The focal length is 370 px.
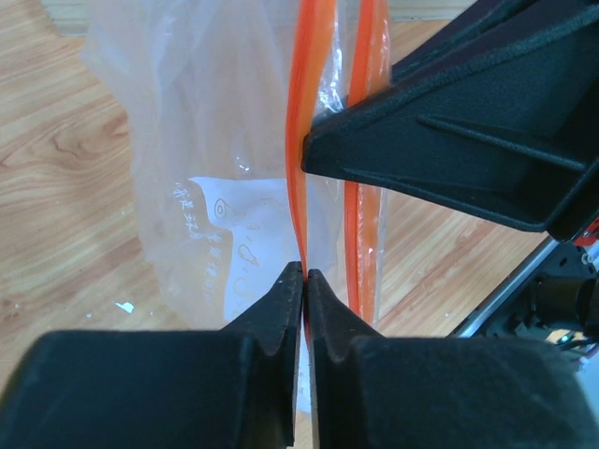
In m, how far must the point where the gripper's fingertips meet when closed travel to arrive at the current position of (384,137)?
0.067

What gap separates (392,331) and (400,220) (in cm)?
12.0

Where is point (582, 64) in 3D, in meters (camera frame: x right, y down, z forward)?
(0.073, -0.043, 0.095)

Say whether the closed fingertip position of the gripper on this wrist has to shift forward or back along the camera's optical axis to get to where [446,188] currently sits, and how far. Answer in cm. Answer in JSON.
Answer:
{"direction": "back", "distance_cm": 3.3}

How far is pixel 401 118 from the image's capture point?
101 mm

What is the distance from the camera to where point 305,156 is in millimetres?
111

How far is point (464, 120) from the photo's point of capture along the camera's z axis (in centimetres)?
10.3

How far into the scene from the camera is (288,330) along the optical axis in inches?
3.21

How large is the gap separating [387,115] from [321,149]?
2.1cm

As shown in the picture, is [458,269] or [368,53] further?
[458,269]

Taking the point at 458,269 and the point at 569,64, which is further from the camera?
the point at 458,269

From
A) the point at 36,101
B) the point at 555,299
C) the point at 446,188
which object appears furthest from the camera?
the point at 555,299

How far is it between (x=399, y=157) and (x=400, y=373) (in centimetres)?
8.6

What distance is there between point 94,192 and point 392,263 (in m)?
0.294

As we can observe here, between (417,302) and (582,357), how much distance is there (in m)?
0.260

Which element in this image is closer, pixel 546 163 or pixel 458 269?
pixel 546 163

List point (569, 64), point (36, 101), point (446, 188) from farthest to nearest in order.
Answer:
point (36, 101), point (446, 188), point (569, 64)

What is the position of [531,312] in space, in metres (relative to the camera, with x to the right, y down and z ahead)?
(0.272, 0.102, 0.435)

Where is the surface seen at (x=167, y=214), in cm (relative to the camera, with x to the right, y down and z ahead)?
(-12.1, -1.2, 32.1)

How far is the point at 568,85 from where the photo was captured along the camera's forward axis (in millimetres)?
98

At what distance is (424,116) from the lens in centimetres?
10.1

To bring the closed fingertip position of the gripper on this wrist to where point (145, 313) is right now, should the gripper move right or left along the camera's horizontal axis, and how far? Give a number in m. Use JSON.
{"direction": "left", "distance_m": 0.136}

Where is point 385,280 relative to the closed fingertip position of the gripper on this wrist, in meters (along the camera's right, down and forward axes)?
(0.086, 0.037, 0.240)

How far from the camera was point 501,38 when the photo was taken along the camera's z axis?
0.295 feet

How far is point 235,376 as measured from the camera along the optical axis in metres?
0.033

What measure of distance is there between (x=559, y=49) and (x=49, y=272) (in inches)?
13.62

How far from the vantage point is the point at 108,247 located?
0.307 meters
